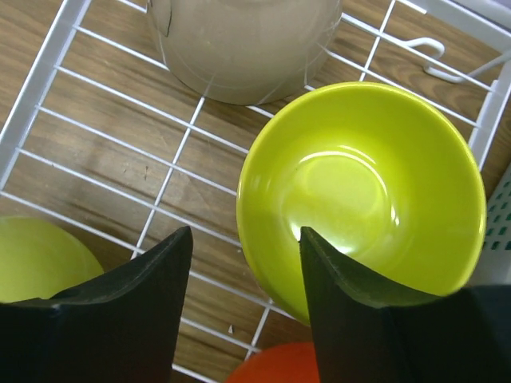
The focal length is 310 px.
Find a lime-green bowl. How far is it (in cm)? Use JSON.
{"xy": [359, 163], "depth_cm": 18.3}
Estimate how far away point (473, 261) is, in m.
0.141
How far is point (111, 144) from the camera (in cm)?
22.4
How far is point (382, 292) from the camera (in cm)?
7.3
